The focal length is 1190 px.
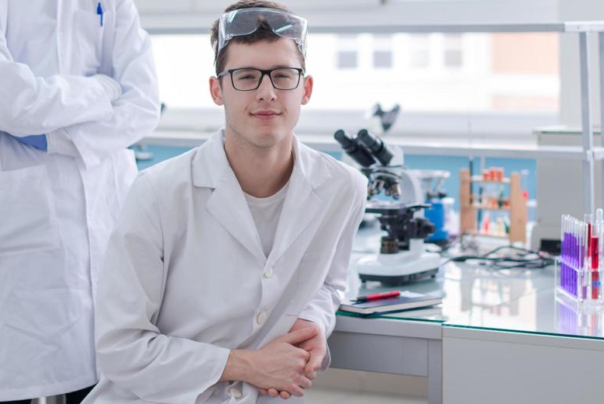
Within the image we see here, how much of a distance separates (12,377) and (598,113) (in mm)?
2288

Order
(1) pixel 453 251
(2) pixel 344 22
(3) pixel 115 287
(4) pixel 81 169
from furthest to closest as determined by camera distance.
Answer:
(2) pixel 344 22 > (1) pixel 453 251 > (4) pixel 81 169 > (3) pixel 115 287

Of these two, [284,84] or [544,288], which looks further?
[544,288]

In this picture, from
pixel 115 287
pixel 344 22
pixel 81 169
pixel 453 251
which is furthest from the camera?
pixel 344 22

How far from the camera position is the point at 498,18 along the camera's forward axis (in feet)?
14.0

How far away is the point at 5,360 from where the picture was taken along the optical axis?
226cm

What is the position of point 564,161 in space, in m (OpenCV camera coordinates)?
(0.63, -0.10, 2.85)

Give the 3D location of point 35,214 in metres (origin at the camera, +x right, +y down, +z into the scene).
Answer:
(-0.51, 0.02, 2.27)

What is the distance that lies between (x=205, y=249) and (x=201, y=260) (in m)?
0.02

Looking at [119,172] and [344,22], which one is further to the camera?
[344,22]

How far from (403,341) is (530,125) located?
233 centimetres

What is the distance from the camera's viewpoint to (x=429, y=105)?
454 cm

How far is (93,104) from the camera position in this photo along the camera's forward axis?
7.60ft

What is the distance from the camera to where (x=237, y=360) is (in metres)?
1.97

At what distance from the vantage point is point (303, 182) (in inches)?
81.0

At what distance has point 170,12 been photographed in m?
4.92

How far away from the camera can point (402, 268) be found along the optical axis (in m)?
2.43

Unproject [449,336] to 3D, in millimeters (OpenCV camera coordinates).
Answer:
(252, 228, 2053)

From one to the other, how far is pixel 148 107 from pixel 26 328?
0.51 metres

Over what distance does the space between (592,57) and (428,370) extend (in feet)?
6.94

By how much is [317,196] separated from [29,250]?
0.59 metres

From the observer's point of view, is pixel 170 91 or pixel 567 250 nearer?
pixel 567 250

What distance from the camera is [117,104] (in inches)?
94.9
